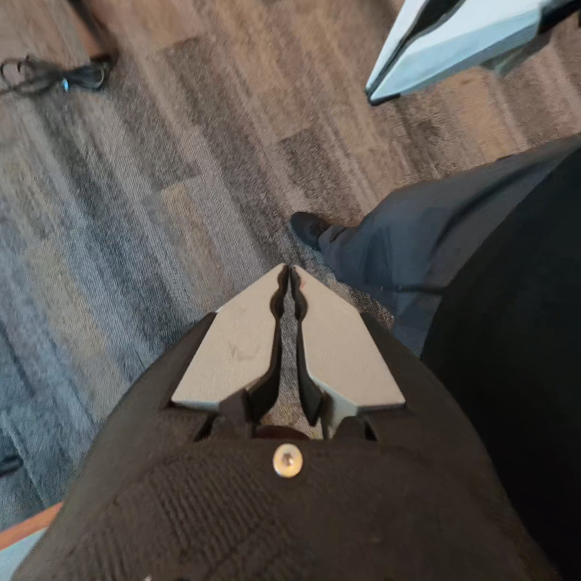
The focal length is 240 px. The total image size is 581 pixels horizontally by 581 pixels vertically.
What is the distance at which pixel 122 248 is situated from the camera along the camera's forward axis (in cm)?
90.2

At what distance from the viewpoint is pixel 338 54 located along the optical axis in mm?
976

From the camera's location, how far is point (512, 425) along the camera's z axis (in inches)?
5.76

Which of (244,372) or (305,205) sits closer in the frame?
(244,372)

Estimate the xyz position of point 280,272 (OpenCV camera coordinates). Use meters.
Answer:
(-0.005, -0.009, 0.122)

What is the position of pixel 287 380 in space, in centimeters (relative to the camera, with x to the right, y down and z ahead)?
(-1.0, 34.3, 92.5)

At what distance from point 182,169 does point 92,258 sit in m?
0.468

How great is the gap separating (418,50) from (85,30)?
1.399 meters

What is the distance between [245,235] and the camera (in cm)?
93.3

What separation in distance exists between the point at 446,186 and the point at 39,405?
4.407 feet

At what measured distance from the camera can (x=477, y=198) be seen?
0.252m

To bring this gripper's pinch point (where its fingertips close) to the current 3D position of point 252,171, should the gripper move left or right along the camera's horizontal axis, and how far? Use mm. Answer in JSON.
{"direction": "left", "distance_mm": 146}

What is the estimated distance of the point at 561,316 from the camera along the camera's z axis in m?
0.140

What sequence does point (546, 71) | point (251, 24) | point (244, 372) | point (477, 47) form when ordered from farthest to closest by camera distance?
point (546, 71) > point (251, 24) > point (477, 47) > point (244, 372)

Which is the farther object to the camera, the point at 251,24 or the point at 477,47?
the point at 251,24

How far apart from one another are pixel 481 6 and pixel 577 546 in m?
0.225

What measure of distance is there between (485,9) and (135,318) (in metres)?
1.052

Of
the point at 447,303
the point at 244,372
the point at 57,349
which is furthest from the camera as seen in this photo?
the point at 57,349

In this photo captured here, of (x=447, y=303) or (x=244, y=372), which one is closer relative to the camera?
(x=244, y=372)

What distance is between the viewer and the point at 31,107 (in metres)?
0.895

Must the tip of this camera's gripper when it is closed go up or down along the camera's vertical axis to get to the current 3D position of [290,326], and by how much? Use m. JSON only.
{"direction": "down", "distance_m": 0.154}

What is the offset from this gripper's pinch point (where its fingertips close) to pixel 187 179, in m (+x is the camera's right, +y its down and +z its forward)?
(-0.389, -0.406, 0.772)

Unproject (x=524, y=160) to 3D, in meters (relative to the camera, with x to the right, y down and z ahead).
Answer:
(0.240, -0.134, 0.250)

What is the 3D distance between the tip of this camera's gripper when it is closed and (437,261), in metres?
0.237

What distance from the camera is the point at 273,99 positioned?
955 millimetres

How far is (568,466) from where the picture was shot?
0.117 metres

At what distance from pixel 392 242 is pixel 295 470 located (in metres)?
0.362
